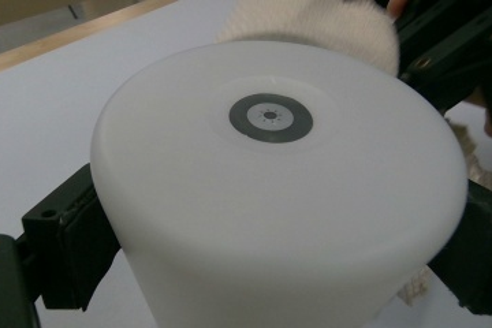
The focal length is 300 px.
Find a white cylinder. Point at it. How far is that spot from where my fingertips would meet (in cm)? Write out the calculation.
Where the fingertips would meet: at (252, 183), depth ≈ 11.4 cm
White cylinder: at (279, 185), depth ≈ 5.6 cm
Forward = object depth - fingertip depth = 5.6 - 11.4 = -5.8 cm
Right of the fingertips ≈ 0.0 cm
Down from the fingertips ≈ -0.3 cm
Total distance = sqrt(forward^2 + right^2 + down^2) = sqrt((-5.8)^2 + 0.0^2 + (-0.3)^2) = 5.8 cm
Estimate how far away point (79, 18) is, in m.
1.815
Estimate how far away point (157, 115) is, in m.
0.070
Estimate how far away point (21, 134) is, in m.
0.250
